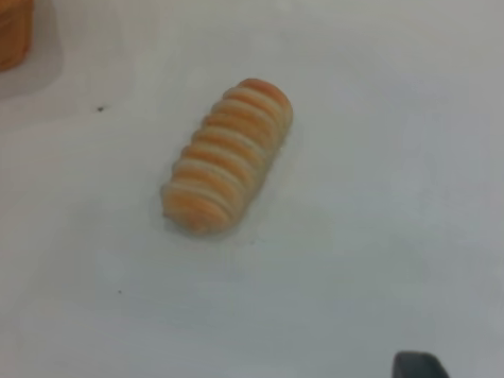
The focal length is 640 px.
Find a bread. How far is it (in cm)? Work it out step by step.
Position in the image: (219, 174)
Opposite edges: (193, 135), (264, 178)
Size in pixels = √((264 - 193)² + (178 - 135)²) = 83 px
Real size ≈ 6.3 cm
Depth = focal length · real size / size in pixels = 640 · 6.3 / 83 = 48.6 cm
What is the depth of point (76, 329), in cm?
44.6
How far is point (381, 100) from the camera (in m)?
0.576
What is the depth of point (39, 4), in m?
0.605
